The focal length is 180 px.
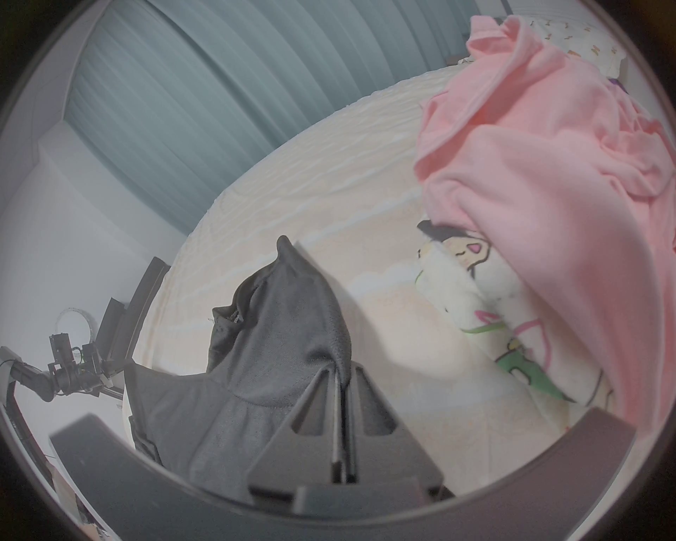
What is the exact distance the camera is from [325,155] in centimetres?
33.7

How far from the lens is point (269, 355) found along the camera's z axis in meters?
0.13

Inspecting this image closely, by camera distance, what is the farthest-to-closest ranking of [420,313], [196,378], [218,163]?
1. [218,163]
2. [196,378]
3. [420,313]

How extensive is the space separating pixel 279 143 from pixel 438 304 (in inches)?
56.64

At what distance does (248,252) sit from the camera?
267 millimetres

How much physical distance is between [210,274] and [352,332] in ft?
1.10

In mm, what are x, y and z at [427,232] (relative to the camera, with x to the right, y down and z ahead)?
(52, -22, 97)

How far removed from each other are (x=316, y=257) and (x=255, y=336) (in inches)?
3.56

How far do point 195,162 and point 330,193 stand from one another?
1734mm

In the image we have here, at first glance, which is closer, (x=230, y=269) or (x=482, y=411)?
(x=482, y=411)

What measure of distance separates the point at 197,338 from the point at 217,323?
13.6cm

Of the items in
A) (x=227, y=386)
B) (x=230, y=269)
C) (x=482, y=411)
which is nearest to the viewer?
(x=482, y=411)

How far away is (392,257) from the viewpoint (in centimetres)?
12.9

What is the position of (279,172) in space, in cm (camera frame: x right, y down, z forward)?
(-16.3, -27.3, 45.8)

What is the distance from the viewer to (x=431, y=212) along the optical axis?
96mm

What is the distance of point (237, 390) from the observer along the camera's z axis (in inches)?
4.85

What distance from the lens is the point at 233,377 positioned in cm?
13.3

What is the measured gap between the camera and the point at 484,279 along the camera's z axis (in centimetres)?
6.2

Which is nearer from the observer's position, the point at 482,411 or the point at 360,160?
the point at 482,411

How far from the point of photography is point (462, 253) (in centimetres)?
7.3

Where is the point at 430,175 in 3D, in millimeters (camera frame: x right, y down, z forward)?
(56, -57, 95)

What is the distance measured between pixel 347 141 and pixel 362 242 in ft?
0.98

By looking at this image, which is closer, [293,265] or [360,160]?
[293,265]
